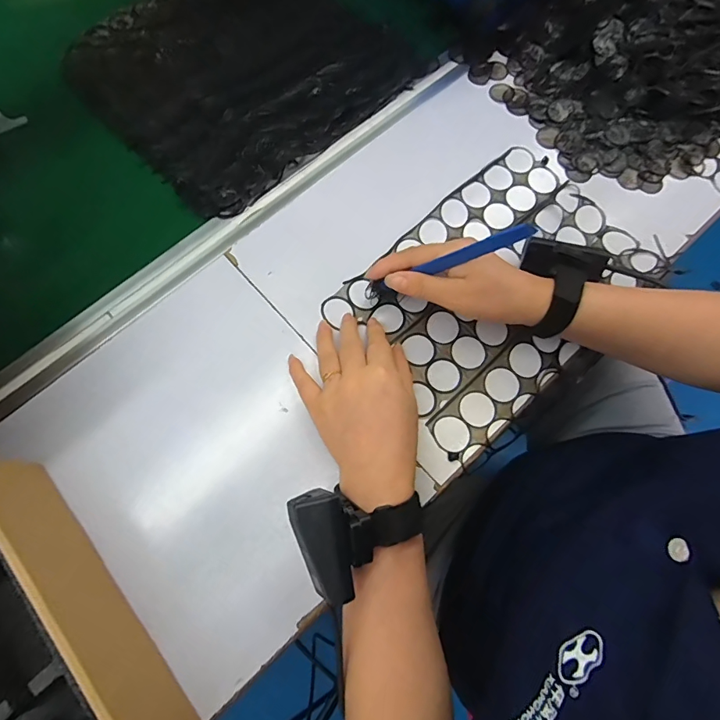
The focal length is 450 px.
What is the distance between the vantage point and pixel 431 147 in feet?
1.566

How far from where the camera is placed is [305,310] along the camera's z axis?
422 millimetres

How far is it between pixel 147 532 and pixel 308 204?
0.336 meters

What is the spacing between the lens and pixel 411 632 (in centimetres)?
30.5

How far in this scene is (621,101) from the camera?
482mm

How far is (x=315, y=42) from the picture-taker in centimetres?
51.9

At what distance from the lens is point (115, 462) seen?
38.1 centimetres

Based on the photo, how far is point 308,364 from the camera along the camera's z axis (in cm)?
40.4

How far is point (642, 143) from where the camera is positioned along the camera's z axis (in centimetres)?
47.3

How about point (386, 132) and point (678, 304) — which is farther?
point (386, 132)

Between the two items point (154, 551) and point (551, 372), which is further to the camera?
point (551, 372)

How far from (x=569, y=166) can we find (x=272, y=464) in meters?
0.425

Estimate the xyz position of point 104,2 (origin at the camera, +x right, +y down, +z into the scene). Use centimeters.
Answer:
(-38.1, -53.2, 66.3)

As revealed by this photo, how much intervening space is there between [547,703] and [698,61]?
0.633 m

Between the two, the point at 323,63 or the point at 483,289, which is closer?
the point at 483,289

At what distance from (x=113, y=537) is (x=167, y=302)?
0.209 m

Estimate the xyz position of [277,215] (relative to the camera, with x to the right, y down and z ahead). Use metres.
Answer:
(-0.083, -0.145, 0.447)

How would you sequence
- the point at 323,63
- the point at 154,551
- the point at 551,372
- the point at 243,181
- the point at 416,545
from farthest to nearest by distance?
1. the point at 323,63
2. the point at 243,181
3. the point at 551,372
4. the point at 154,551
5. the point at 416,545

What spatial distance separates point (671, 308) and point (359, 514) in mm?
284

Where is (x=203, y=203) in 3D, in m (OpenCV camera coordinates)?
(-0.158, -0.158, 0.450)

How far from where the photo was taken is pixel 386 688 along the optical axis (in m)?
0.295

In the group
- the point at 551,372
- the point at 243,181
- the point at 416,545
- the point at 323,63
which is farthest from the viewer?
the point at 323,63

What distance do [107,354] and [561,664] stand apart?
0.407 metres
